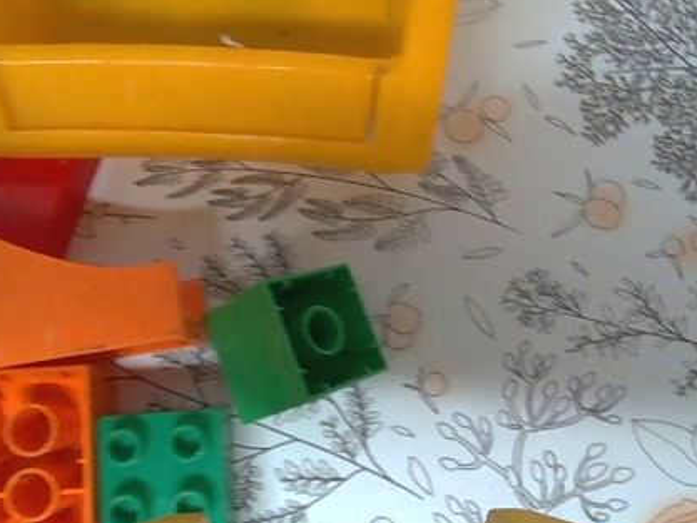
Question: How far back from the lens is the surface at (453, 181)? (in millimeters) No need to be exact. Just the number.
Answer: 194

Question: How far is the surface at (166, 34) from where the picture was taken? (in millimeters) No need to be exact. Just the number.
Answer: 198

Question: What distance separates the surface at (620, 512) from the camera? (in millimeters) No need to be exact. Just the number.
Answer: 178

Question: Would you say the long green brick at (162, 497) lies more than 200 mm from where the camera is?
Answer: no

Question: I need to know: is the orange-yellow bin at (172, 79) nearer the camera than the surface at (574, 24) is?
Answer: yes

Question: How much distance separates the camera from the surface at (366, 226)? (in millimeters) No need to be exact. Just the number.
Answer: 191

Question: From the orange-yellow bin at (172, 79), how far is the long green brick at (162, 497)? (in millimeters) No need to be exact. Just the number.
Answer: 102

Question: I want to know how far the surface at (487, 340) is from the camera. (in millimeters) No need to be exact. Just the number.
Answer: 186

